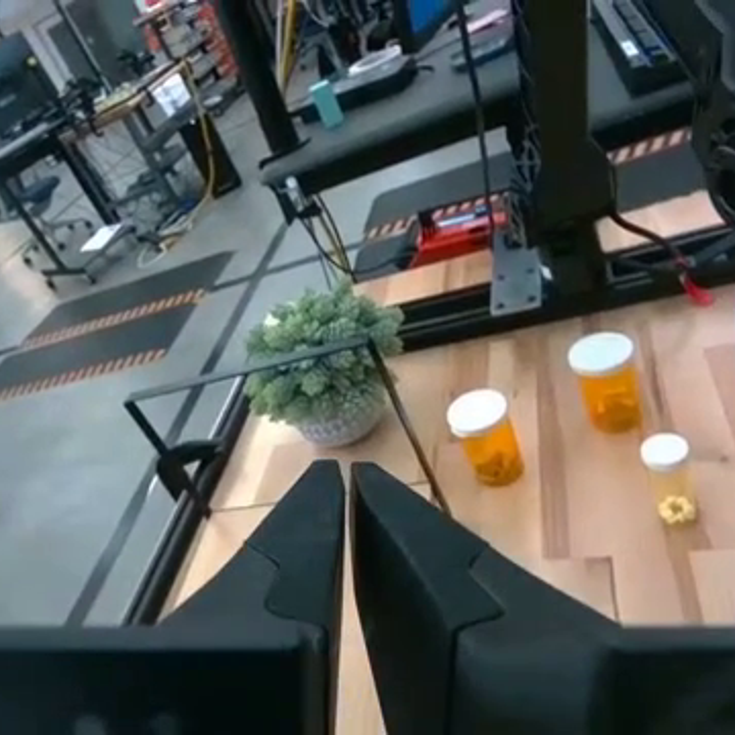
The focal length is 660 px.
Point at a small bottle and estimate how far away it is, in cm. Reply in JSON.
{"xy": [480, 427], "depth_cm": 48.1}
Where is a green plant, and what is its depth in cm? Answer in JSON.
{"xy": [305, 390], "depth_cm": 56.4}
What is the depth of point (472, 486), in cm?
52.6
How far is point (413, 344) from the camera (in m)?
0.706
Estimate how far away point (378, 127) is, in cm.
89.1
